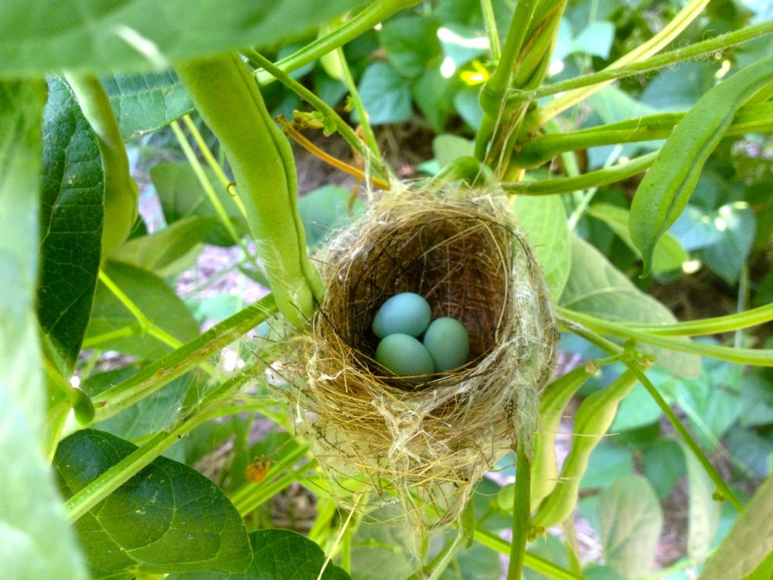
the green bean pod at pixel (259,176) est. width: 13 mm
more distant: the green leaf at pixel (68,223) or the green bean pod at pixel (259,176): the green leaf
